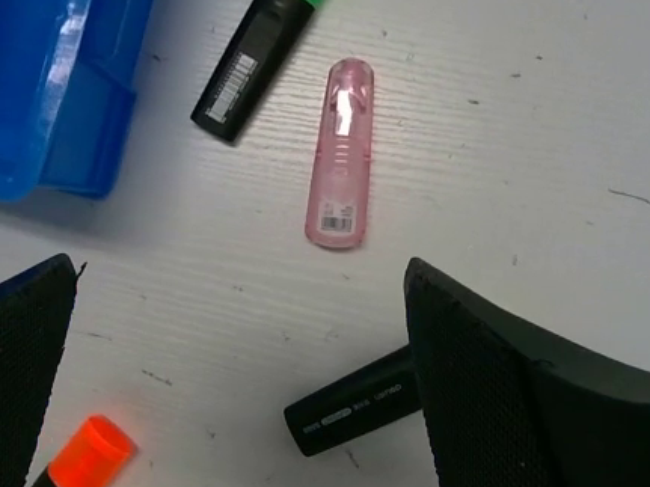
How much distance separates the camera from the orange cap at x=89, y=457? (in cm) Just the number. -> 26.3
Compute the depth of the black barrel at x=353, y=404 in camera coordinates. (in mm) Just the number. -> 263
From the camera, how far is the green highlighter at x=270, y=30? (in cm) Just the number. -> 25.9
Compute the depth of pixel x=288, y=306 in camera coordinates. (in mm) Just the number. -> 276
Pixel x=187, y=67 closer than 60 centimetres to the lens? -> Yes
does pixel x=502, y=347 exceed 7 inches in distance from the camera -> No
